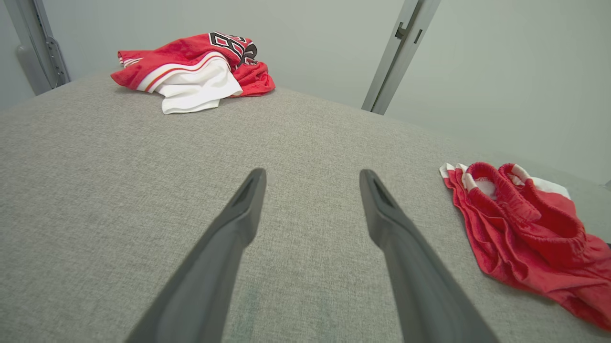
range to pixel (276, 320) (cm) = 14.3
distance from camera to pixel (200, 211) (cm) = 18.3
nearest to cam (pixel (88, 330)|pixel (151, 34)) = pixel (88, 330)
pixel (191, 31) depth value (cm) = 63.1
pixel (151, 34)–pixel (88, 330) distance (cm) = 76.5
